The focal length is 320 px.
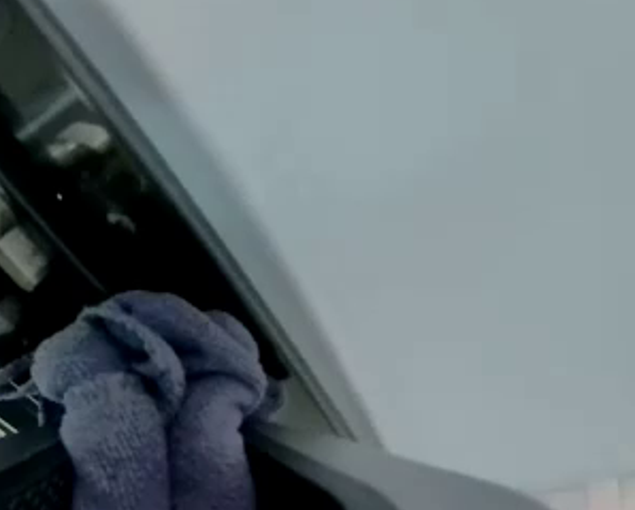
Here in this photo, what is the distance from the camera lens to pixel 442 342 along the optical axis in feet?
0.39

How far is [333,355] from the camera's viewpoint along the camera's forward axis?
0.411ft

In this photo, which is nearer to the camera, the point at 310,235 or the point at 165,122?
the point at 165,122

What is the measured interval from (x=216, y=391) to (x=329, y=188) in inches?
2.45

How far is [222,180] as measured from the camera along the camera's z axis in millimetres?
84

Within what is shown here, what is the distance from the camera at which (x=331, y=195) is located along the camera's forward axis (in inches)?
3.36

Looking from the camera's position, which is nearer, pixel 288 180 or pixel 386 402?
pixel 288 180

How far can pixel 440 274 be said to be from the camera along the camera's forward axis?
0.10 m

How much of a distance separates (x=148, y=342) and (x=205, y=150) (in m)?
0.05

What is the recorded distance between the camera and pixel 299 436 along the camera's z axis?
8.6 cm

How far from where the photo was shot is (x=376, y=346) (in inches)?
4.77

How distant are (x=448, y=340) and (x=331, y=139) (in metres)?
0.08

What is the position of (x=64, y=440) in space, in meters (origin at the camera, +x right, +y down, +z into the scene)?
(-0.057, 0.048, 0.055)

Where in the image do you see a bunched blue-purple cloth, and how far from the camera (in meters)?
(143, 434), 0.066 meters

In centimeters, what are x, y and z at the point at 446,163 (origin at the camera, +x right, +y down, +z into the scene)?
(3.2, -2.1, 8.1)

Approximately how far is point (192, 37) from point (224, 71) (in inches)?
0.42

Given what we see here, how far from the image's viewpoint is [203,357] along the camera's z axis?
86mm

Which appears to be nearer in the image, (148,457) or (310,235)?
(148,457)
